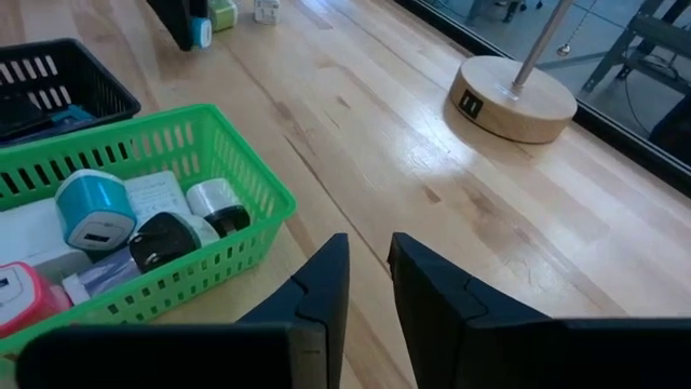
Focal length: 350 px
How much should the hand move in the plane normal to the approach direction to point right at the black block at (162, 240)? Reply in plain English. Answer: The in-plane displacement from the gripper axis to the black block at (162, 240) amounts to 9.7 centimeters to the left and 2.5 centimeters down.
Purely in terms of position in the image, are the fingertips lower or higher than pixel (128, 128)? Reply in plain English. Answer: In the image, the fingertips appear lower than pixel (128, 128).
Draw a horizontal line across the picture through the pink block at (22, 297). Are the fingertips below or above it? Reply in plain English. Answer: The fingertips appear above the pink block at (22, 297) in the picture.
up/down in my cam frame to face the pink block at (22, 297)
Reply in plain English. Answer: Head down to aim at the pink block at (22, 297).
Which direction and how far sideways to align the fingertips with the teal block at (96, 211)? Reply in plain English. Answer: 13.5 centimeters to the left or so.
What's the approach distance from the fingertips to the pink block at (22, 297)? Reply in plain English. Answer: About 1.7 centimeters along the axis.
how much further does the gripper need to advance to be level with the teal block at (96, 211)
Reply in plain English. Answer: Looks like 6.5 centimeters.
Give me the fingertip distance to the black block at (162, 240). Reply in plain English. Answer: I estimate 11.3 centimeters.
